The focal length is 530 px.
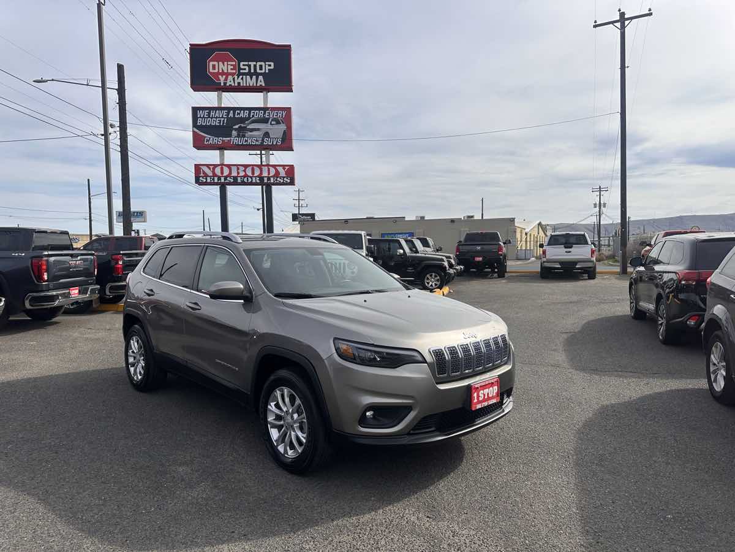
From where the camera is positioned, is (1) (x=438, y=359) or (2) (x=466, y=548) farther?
(1) (x=438, y=359)

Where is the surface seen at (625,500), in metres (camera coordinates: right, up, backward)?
(1.62, -1.41, -3.35)

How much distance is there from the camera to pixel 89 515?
3.21 metres

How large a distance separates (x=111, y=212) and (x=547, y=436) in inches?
749

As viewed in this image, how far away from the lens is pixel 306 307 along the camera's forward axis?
3.91 meters

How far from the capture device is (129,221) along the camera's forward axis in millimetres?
20969

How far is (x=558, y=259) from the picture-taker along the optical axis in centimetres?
2000

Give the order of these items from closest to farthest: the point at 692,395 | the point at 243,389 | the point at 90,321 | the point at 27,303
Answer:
the point at 243,389
the point at 692,395
the point at 27,303
the point at 90,321

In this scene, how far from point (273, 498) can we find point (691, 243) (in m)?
6.89

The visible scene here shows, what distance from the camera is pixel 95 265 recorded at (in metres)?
10.9

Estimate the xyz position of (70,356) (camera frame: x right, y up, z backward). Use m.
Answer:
(-4.27, -1.16, -7.64)

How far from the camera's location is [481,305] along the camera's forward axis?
13172 millimetres

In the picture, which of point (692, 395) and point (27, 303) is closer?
point (692, 395)

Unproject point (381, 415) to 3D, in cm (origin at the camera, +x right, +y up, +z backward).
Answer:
(9, -90, -343)

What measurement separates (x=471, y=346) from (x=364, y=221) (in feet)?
166

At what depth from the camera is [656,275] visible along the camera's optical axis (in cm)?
834

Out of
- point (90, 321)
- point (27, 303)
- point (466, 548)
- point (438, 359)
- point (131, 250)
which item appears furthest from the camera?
point (131, 250)

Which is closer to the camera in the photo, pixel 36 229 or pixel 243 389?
pixel 243 389

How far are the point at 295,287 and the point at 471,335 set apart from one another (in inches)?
58.8

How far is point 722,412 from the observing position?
4.93m

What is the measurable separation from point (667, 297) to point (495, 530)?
5976 millimetres

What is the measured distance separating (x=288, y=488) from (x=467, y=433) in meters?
1.26

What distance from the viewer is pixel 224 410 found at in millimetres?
5195
